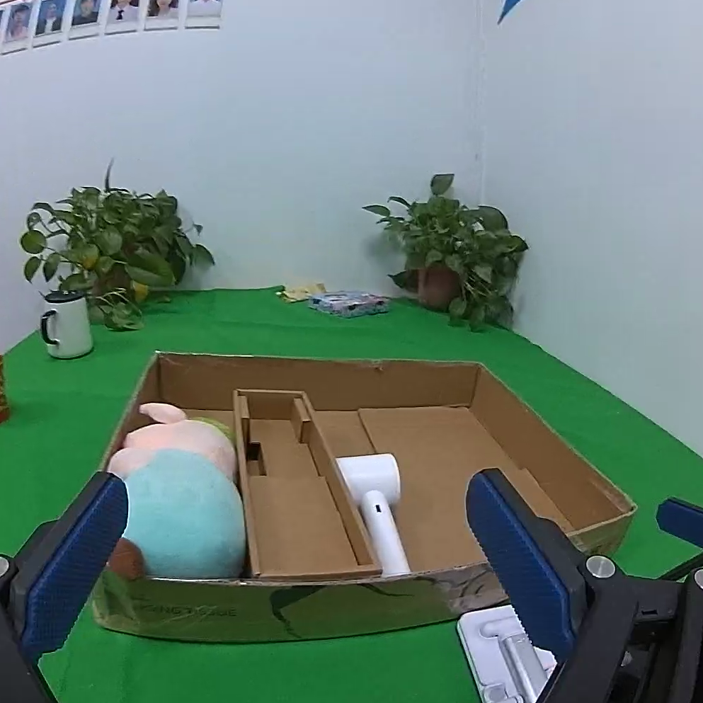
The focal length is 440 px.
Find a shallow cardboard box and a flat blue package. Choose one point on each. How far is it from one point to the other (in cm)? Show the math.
Shallow cardboard box: pixel (222, 612), depth ≈ 23.0 cm
Flat blue package: pixel (347, 302), depth ≈ 108.1 cm
Gap across the image ≈ 32.7 cm
Depth gap = 108.1 - 23.0 = 85.1 cm
Straight-line distance = √(gap across the image² + depth gap²) = √(32.7² + 85.1²) = 91.2 cm
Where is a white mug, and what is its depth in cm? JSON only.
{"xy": [67, 326], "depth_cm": 69.2}
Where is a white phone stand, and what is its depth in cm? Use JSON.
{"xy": [507, 665], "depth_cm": 20.8}
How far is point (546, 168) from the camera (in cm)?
89.1
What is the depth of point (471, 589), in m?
0.251
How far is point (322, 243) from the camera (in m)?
1.287
